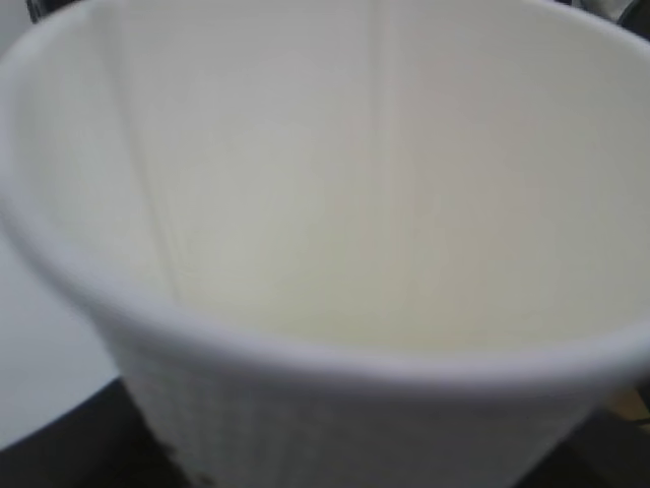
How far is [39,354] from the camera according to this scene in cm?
30.0

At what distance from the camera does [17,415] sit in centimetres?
27.1

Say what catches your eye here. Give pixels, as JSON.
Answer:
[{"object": "cup", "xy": [335, 203]}]

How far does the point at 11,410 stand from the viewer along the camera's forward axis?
273mm

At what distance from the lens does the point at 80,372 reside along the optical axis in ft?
0.959

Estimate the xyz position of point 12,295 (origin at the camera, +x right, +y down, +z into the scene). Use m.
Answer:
(-0.208, 0.045, 0.336)

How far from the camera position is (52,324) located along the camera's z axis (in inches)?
12.56

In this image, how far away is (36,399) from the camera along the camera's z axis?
279 millimetres

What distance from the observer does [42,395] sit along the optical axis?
0.919 feet

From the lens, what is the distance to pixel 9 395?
10.97 inches
